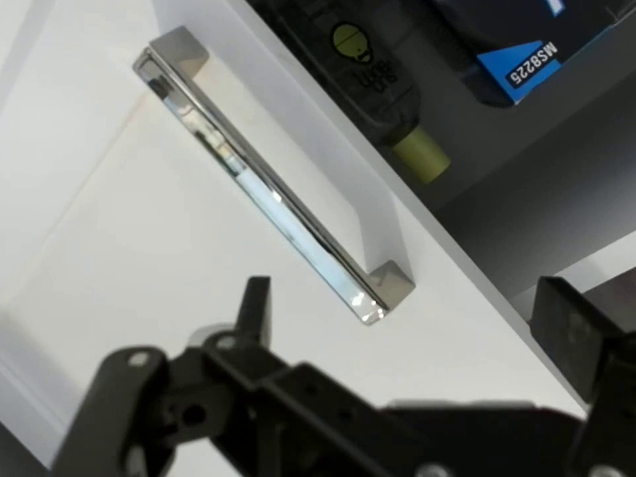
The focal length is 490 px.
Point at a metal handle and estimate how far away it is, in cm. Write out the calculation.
Location: (373, 292)
Edge pixels: (153, 41), (391, 309)
Apparent size = sqrt((391 - 153)^2 + (309 - 41)^2) = 358 px
Physical size ≈ 13.9 cm
Distance = focal length * physical size / apparent size = 490 * 13.9 / 358 = 19.0 cm
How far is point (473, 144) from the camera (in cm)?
44.8
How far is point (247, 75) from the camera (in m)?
0.204
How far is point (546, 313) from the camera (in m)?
0.153
